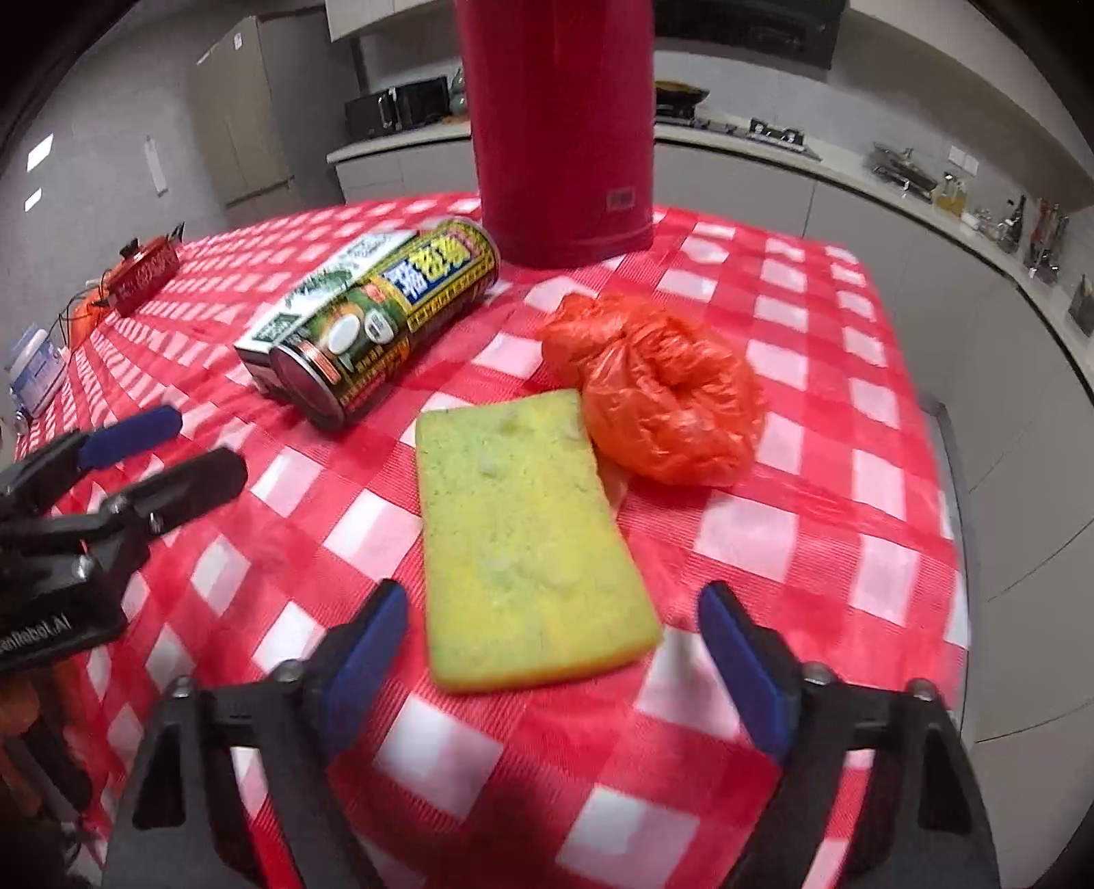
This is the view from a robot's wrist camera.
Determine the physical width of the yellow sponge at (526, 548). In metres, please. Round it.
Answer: 0.06 m
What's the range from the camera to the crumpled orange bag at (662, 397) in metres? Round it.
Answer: 0.13 m
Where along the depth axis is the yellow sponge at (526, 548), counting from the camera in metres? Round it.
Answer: 0.12 m
